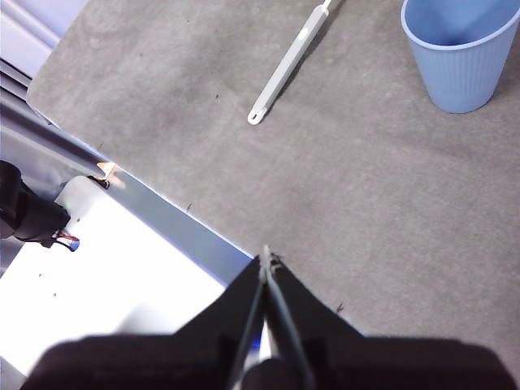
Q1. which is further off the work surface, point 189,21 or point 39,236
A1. point 39,236

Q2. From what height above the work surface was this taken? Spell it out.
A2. thirty-four centimetres

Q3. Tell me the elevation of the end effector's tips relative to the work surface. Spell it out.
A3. twenty-two centimetres

